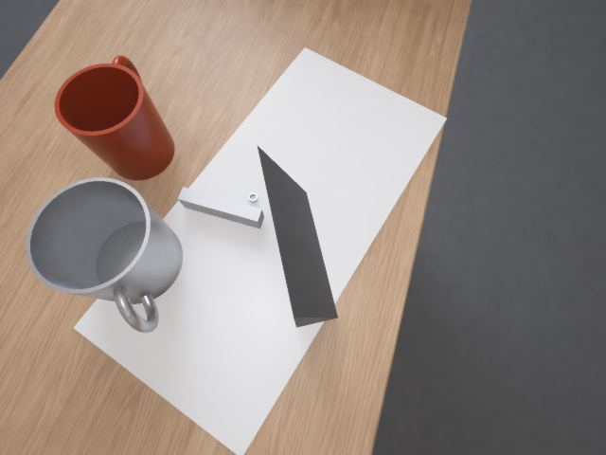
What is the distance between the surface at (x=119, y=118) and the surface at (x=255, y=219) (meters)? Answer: 0.197 m
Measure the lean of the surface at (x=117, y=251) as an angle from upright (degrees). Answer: 90°
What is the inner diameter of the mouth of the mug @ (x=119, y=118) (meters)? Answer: 0.071 m
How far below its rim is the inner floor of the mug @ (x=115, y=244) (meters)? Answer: 0.086 m
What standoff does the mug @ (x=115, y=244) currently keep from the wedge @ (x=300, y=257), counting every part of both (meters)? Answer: 0.095 m
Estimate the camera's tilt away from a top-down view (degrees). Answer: 19°
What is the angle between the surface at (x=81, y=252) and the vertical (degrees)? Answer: 2°
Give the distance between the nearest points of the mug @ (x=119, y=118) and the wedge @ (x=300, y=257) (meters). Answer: 0.120 m
